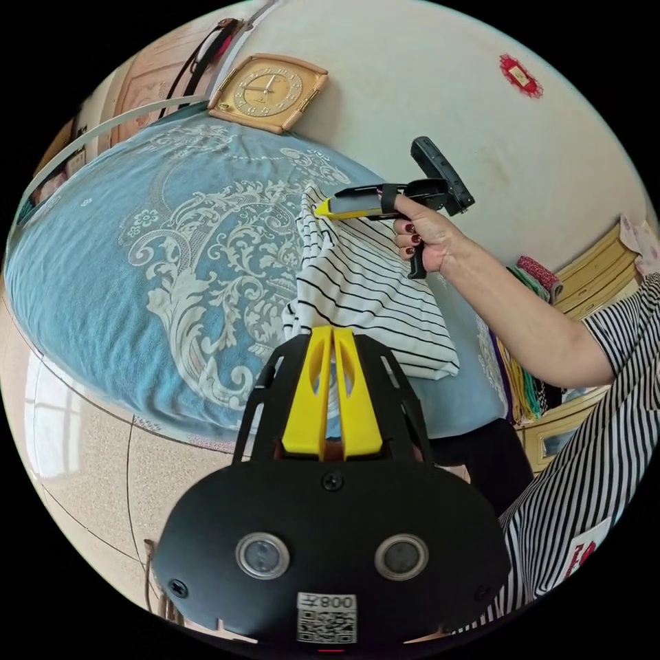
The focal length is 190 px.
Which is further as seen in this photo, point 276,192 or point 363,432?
point 276,192

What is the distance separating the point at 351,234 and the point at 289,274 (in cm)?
19.1

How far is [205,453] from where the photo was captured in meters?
0.59

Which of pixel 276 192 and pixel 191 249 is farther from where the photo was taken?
pixel 276 192

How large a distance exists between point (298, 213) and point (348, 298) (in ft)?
0.79

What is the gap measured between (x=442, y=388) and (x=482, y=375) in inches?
12.19

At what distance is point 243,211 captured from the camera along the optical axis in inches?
11.38

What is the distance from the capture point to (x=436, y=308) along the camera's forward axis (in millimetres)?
385

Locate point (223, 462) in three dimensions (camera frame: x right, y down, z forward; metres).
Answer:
(-0.439, 0.510, 0.604)

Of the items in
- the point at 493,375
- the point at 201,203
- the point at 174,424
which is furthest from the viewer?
the point at 493,375

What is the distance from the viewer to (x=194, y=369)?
0.17m

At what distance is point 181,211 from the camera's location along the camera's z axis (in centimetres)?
22.2

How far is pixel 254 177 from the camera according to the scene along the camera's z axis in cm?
34.6

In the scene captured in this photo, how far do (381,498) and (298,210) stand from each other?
1.521ft

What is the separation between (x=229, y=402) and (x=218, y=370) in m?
0.04

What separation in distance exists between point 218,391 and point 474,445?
73.5 cm

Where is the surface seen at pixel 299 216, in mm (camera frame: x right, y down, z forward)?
(-67, -245, 349)

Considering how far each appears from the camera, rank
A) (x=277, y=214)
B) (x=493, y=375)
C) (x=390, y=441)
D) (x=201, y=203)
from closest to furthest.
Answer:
(x=390, y=441), (x=201, y=203), (x=277, y=214), (x=493, y=375)

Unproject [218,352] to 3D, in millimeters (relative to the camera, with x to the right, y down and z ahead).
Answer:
(-121, 17, 185)

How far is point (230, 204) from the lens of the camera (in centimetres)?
28.1

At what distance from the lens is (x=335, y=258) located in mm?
295

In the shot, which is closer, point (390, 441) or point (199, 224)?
point (390, 441)

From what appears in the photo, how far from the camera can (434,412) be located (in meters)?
0.32
